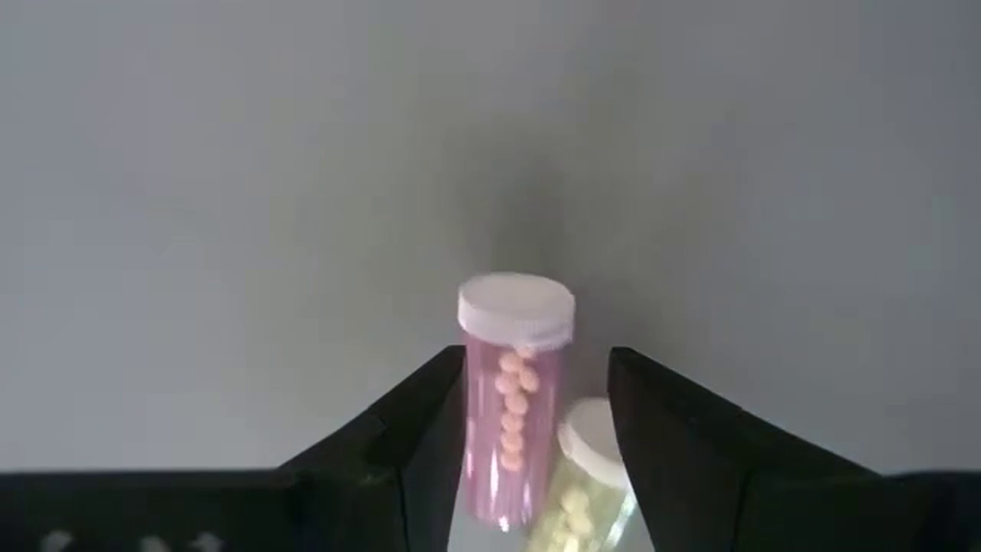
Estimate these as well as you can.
How far in the gripper's pointing direction does the yellow-green bottle at (575,483) lie beyond the fingertips?
5 mm
The pink bottle at (515,408): nearer than 30 mm to the end effector's fingertips?
A. Yes B. No
A
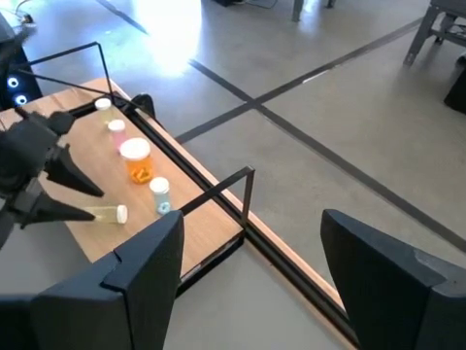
How far in the gripper's pointing direction does the thin yellow-green medicine bottle at (106,213) lie beyond the fingertips?
A. 1484 mm B. 332 mm C. 157 mm D. 701 mm
B
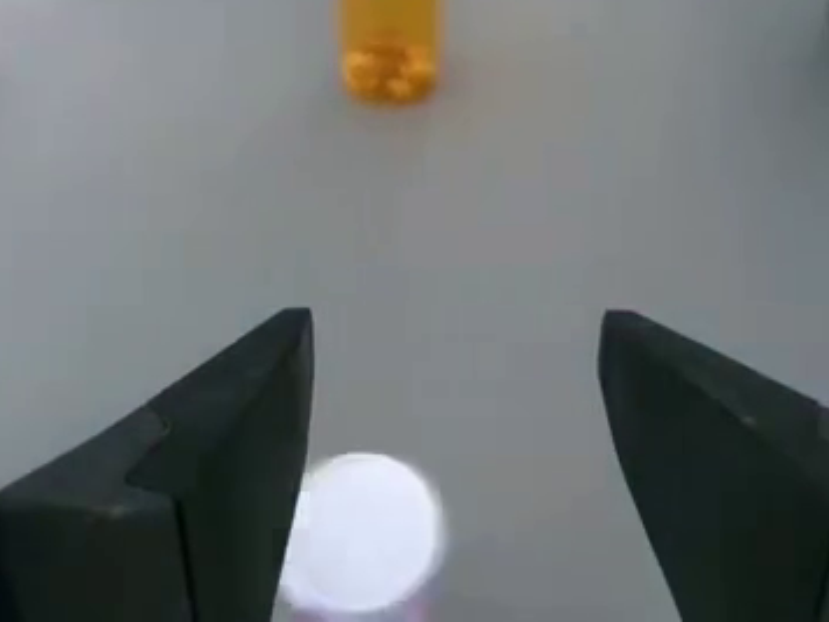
How far in the gripper's pointing direction does the orange bottle at (387,5) lie beyond the fingertips?
A. 185 mm B. 307 mm
A
